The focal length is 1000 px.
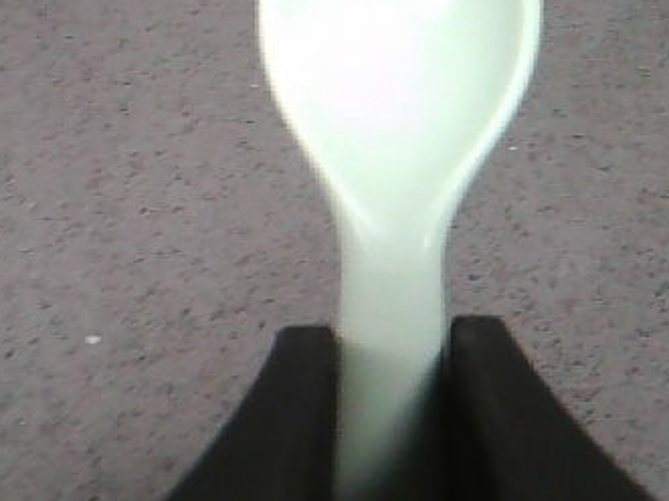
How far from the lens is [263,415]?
97 millimetres

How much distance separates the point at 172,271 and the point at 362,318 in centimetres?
34.3

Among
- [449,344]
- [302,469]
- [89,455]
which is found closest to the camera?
[302,469]

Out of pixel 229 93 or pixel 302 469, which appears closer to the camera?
pixel 302 469

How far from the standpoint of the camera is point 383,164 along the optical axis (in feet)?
0.414

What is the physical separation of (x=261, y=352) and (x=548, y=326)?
0.130 m

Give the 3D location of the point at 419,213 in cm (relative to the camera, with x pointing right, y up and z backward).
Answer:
(1.0, 0.4, -12.2)

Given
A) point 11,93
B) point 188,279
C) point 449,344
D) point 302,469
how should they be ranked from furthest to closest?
point 11,93 > point 188,279 > point 449,344 > point 302,469

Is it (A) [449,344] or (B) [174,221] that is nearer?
(A) [449,344]

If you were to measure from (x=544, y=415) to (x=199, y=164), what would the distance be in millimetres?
397

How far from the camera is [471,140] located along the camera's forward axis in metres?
0.126

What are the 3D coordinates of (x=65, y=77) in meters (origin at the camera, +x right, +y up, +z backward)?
(-0.132, 0.085, -0.496)

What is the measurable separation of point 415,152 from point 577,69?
0.432m

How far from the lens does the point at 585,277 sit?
0.472 m

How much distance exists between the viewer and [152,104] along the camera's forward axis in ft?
1.620

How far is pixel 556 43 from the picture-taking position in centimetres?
54.0

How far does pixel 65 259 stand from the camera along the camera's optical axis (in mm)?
450

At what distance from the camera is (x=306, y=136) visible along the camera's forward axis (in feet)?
0.421

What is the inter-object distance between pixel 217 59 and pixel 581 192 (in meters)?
0.196

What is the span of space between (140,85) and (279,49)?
1.249 feet

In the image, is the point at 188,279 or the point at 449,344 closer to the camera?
the point at 449,344

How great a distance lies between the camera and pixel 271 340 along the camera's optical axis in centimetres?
44.2

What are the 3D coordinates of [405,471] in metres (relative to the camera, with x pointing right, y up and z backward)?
(0.008, -0.024, -0.115)
